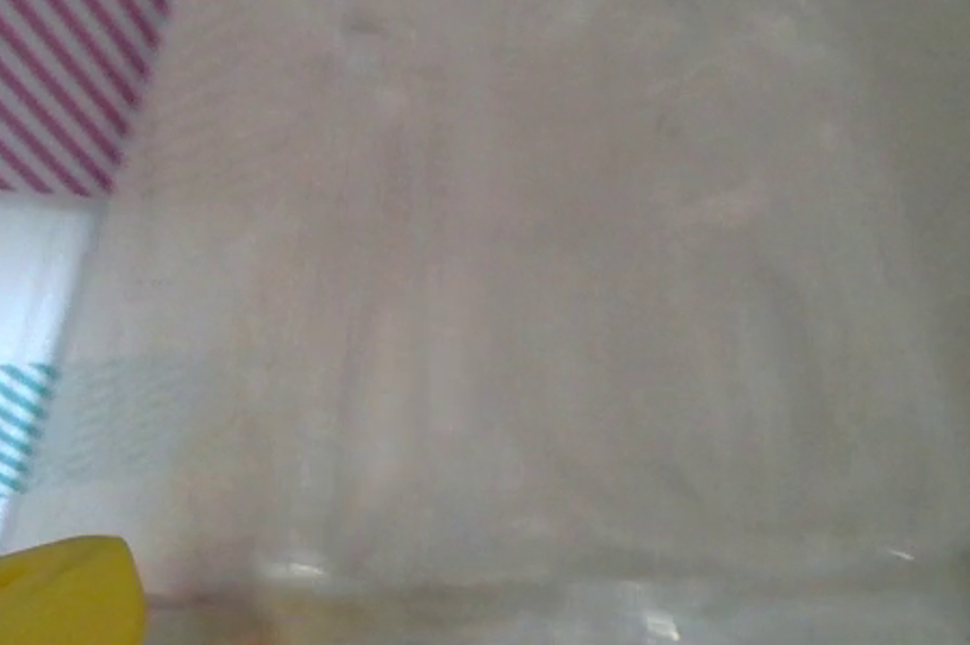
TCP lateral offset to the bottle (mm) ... right: 12
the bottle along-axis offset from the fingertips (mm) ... 37
